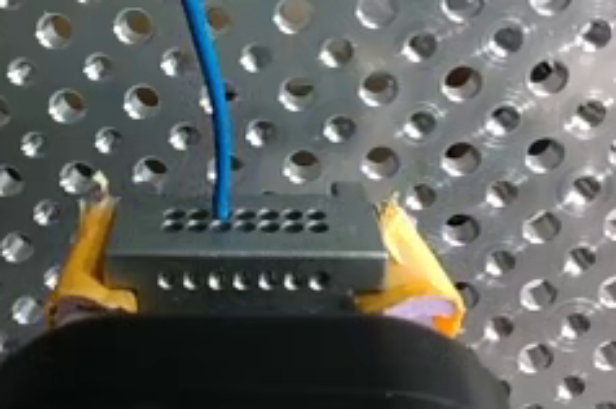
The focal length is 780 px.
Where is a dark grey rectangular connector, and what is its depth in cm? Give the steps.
Location: (286, 260)
Edge pixels: (106, 263), (385, 247)
Apparent size = √((385 - 106)² + (263 - 247)²) = 279 px
Real size ≈ 4.1 cm
Distance = focal length × real size / apparent size = 780 × 4.1 / 279 = 11.5 cm
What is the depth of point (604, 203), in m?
0.199
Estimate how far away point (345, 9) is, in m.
0.189
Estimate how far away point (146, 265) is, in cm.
11.4
